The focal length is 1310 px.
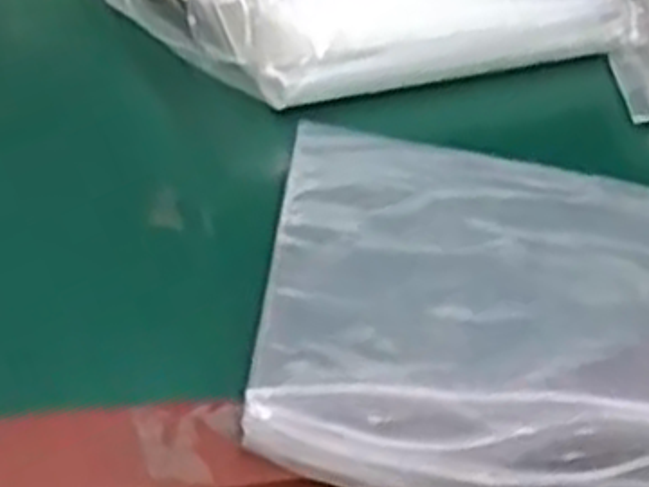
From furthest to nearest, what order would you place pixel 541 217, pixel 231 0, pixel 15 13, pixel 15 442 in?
pixel 15 13, pixel 231 0, pixel 541 217, pixel 15 442

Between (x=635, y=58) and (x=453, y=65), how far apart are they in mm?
79

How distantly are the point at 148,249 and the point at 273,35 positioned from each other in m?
0.366

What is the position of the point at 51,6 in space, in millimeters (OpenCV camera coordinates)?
(-138, -120, 673)

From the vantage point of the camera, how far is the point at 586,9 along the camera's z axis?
517 mm

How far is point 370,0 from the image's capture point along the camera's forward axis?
1.578 ft

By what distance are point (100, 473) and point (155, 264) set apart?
0.526m

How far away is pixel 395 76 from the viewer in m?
0.487

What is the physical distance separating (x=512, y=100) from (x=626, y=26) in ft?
0.190

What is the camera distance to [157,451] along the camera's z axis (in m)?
0.309

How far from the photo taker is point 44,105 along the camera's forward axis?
72.1 cm

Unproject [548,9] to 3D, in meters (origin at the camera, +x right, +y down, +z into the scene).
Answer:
(0.088, -0.092, 0.510)

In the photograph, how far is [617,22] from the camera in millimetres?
522

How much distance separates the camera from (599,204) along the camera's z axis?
0.439m

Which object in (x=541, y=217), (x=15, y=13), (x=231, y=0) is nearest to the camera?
(x=541, y=217)

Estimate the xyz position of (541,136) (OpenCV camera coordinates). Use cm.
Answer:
(8.6, -4.2, 51.4)

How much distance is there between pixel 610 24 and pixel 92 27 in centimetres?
28.9

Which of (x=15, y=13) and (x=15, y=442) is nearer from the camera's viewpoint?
(x=15, y=442)

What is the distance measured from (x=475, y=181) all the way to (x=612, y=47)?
0.386 ft

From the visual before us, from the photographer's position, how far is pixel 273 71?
18.33 inches

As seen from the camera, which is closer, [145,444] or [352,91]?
[145,444]

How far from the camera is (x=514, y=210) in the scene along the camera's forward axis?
42.4cm

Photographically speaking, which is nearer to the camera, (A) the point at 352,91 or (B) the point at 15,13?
(A) the point at 352,91
